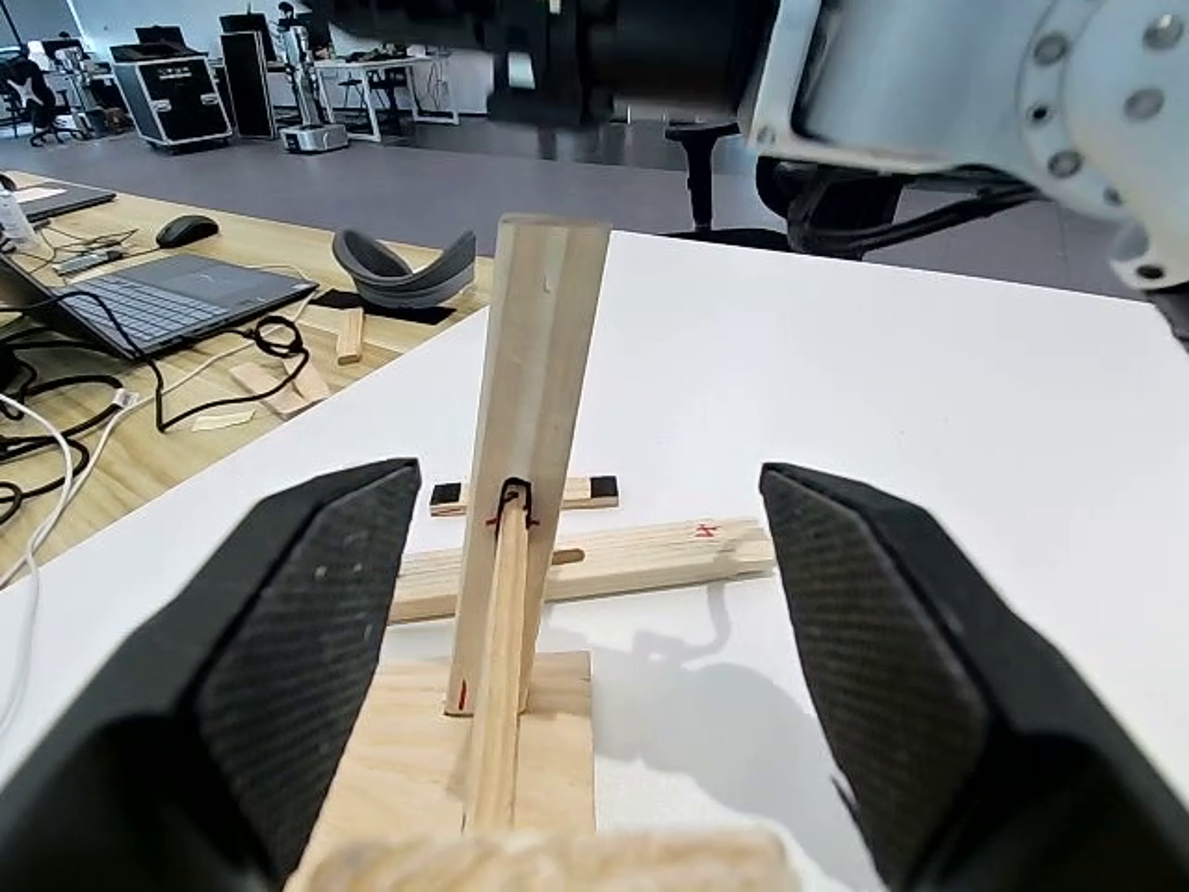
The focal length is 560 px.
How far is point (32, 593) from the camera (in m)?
0.351
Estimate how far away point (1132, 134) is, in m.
0.120
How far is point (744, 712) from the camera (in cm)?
28.2
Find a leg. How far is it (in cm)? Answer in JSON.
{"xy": [530, 428], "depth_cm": 15.1}
